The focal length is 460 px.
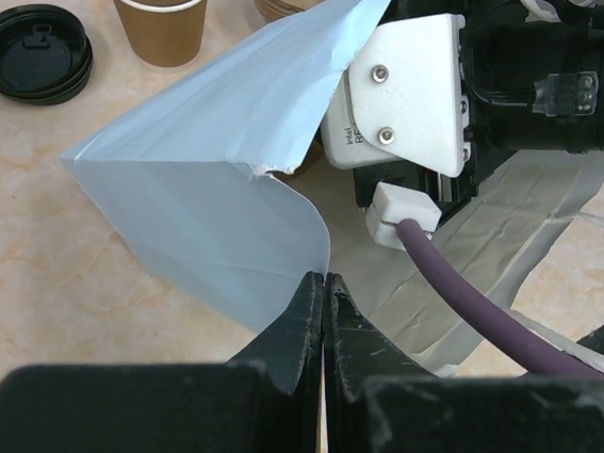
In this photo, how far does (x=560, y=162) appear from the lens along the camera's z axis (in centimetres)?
23.2

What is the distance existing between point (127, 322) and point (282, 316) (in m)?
0.293

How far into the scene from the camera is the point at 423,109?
0.148 meters

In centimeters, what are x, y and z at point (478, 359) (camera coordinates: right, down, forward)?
(15.7, 11.8, 40.0)

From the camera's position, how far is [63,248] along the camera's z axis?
1.222 feet

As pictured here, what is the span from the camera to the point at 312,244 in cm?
13.9

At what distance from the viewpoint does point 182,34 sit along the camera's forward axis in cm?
40.1

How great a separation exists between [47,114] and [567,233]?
51.2cm

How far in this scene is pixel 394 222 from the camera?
141mm

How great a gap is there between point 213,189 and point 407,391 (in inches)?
4.90

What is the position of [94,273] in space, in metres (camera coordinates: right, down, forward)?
(-0.163, 0.037, 0.370)

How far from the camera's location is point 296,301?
115mm

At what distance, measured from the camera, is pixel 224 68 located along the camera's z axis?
0.171 metres

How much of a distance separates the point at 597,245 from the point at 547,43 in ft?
1.215

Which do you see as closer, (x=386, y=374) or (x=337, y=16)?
(x=386, y=374)

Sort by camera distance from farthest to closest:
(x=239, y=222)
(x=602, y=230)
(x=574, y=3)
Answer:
(x=602, y=230)
(x=574, y=3)
(x=239, y=222)

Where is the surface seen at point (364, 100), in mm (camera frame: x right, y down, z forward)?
(21, -41, 148)

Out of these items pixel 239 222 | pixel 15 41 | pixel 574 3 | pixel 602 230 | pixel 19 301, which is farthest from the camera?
pixel 602 230

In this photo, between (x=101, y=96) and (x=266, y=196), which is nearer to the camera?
(x=266, y=196)

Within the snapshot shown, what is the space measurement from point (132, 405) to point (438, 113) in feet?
0.453

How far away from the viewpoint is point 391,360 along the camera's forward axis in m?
0.079

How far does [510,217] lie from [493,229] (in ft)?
0.035
